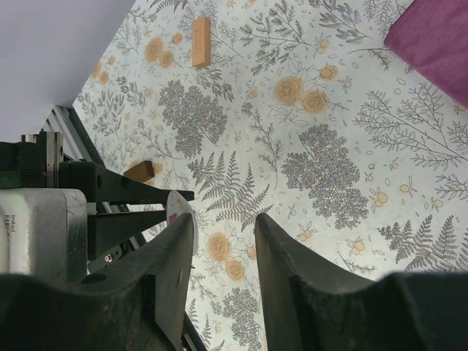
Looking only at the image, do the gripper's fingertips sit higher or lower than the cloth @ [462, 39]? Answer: lower
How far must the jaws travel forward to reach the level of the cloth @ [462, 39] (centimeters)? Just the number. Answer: 21.4
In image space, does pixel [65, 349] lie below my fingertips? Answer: yes
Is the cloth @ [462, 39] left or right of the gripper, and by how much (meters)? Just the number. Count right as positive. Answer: 0.229
